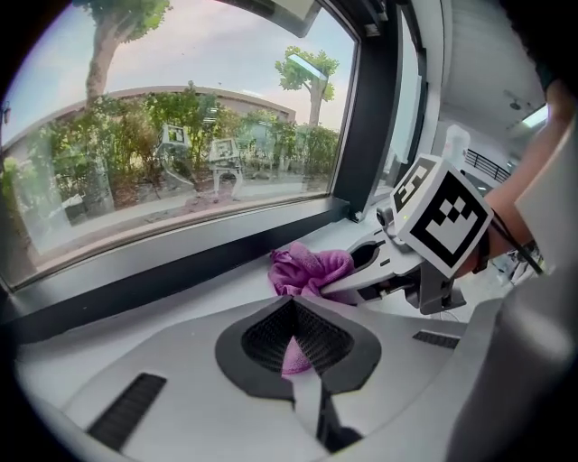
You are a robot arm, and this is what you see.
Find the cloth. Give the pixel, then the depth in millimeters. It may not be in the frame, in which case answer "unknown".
<309, 266>, 165 mm
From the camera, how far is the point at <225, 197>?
235 mm
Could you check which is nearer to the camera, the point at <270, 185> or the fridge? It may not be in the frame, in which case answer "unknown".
unknown
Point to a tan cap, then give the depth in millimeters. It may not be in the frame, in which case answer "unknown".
unknown
